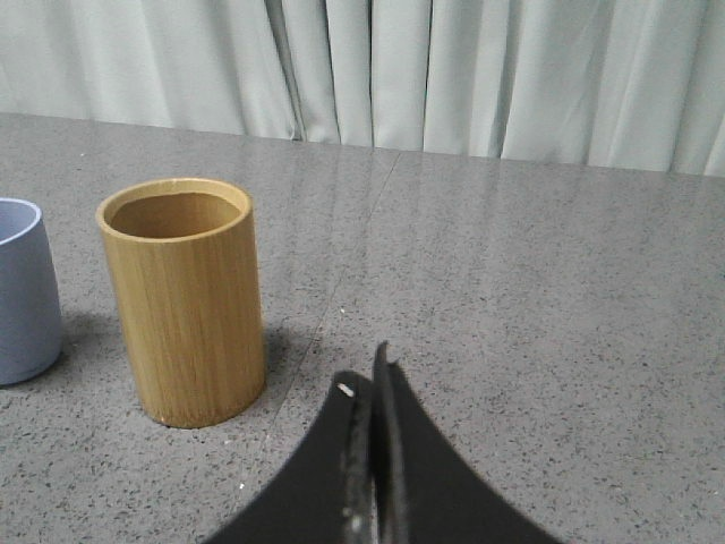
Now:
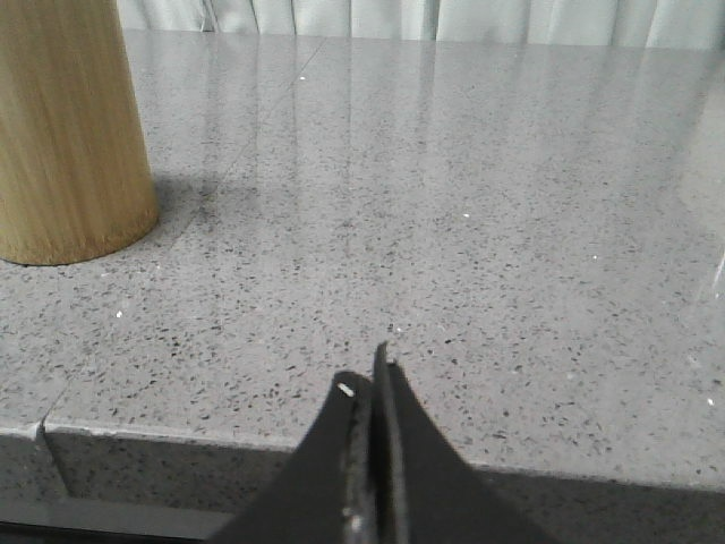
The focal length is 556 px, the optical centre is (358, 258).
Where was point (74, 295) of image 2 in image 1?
[206, 462]
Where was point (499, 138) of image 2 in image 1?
[552, 297]
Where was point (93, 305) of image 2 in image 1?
[221, 474]
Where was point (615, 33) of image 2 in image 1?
[674, 160]
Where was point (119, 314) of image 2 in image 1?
[241, 486]
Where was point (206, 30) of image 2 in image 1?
[295, 138]
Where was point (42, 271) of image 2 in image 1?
[181, 434]
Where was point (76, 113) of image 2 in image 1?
[221, 328]
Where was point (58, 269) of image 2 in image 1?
[192, 432]
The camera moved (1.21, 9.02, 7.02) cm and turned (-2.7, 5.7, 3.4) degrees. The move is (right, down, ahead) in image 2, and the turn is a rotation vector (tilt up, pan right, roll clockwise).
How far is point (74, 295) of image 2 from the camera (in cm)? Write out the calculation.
Same point in image 1: (206, 462)
Lens distortion: small
Without the rotation = (206, 462) rotated by (2.7, -5.7, -3.4) degrees = (160, 449)
Parallax in y = 449 - 295 = 154 px
Pixels from centre = 449 - 258 = 191 px
Depth = (focal length * move down - pixels from centre * move ahead) / parallax = (556 * 9.02 - 191 * 7.02) / 154 = (5015.12 - 1340.82) / 154 = 3674.3 / 154 = 23.9 cm
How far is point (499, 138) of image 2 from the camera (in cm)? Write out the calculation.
Same point in image 1: (552, 297)
Lens distortion: small
Without the rotation = (552, 297) rotated by (2.7, -5.7, -3.4) degrees = (493, 260)
Parallax in y = 260 - 138 = 122 px
Pixels from centre = 260 - 258 = 2 px
Depth = (focal length * move down - pixels from centre * move ahead) / parallax = (556 * 9.02 - 2 * 7.02) / 122 = (5015.12 - 14.04) / 122 = 5001.08 / 122 = 41.0 cm
